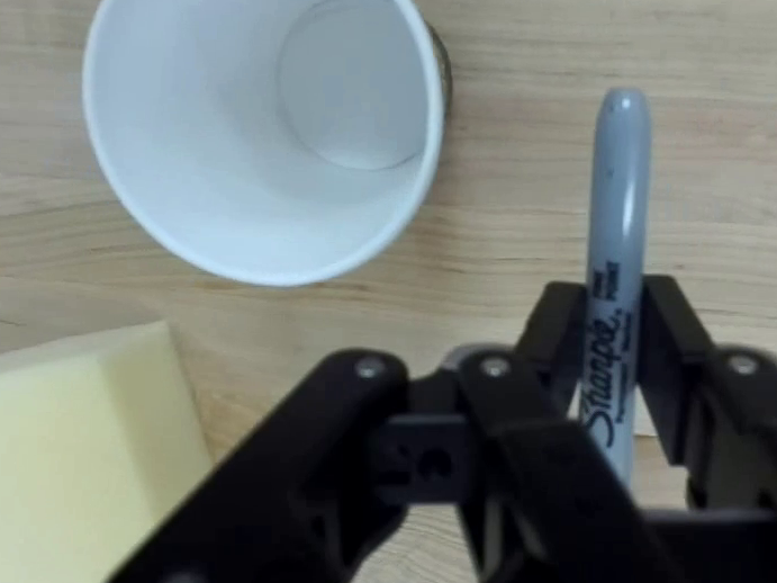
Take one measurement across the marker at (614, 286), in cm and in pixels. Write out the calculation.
True size ≈ 1.1 cm
Edge pixels: (586, 285), (641, 288)
Size in pixels = √((641 - 586)² + (288 - 285)²) = 55 px
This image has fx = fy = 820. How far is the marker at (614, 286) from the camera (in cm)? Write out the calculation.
Depth = focal length · true size / size in pixels = 820 · 1.1 / 55 = 16.4 cm
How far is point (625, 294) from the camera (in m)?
0.162
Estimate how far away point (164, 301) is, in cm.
33.2
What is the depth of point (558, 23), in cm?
28.5
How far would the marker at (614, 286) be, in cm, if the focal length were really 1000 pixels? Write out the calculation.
Depth = focal length · true size / size in pixels = 1000 · 1.1 / 55 = 20.0 cm
